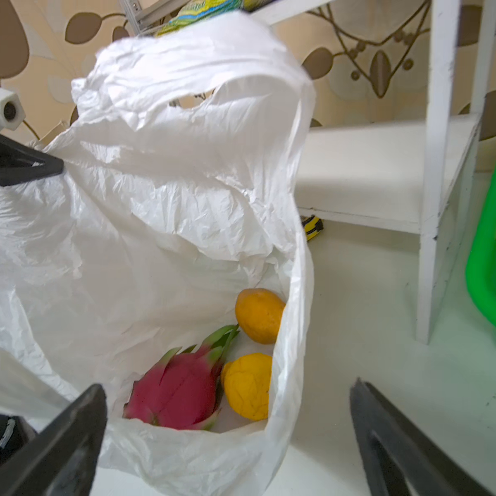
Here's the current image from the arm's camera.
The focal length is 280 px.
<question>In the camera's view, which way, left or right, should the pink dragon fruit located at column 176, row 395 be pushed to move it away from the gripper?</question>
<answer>Left</answer>
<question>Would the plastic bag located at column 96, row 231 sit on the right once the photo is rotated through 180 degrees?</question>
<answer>Yes</answer>
